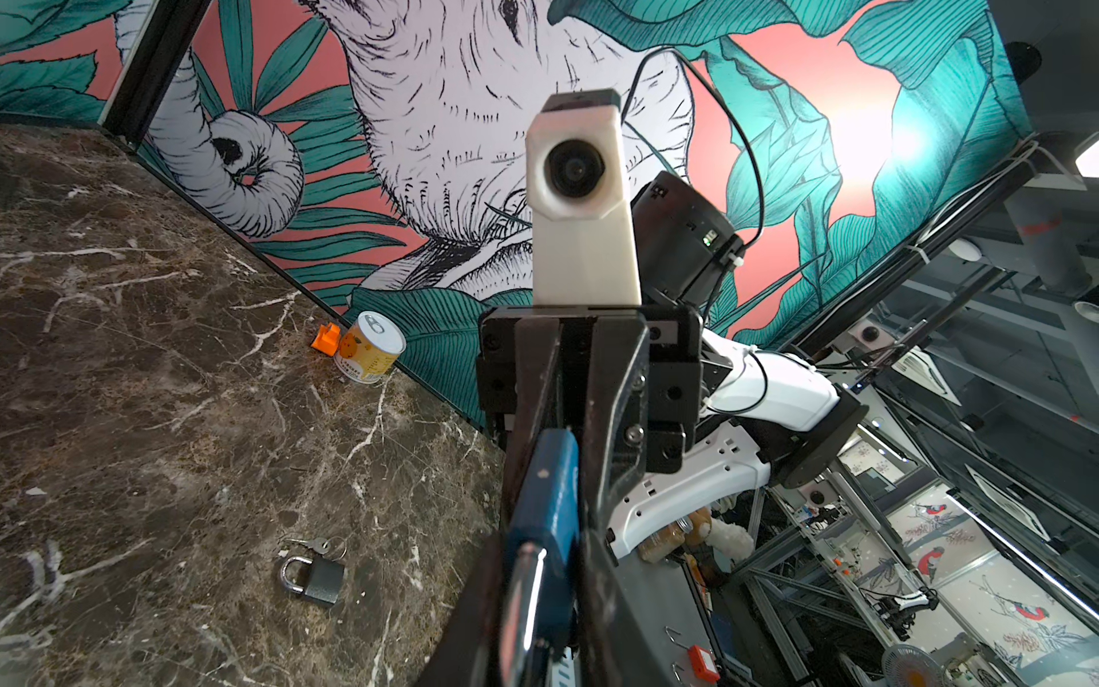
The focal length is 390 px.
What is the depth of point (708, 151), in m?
0.59
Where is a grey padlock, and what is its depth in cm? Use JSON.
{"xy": [326, 571], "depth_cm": 33.7}
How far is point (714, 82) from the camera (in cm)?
55.8
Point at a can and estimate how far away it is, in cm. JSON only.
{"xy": [372, 344], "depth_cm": 51.4}
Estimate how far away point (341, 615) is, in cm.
33.3
